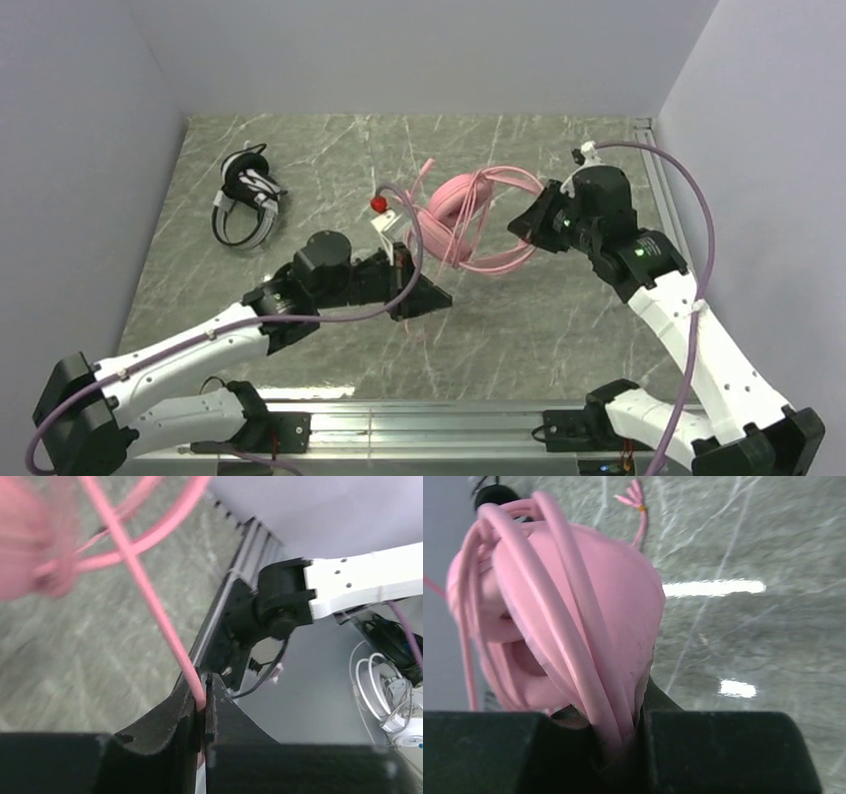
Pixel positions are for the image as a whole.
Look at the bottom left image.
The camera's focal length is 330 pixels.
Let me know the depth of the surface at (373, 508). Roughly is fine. I'd estimate 62 cm.
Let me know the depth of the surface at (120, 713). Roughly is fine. I'd estimate 36 cm.
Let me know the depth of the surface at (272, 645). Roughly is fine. I'd estimate 57 cm.
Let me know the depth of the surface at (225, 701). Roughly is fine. I'd estimate 11 cm.
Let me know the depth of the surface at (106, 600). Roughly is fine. I'd estimate 40 cm.
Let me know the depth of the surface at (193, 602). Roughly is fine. I'd estimate 49 cm.
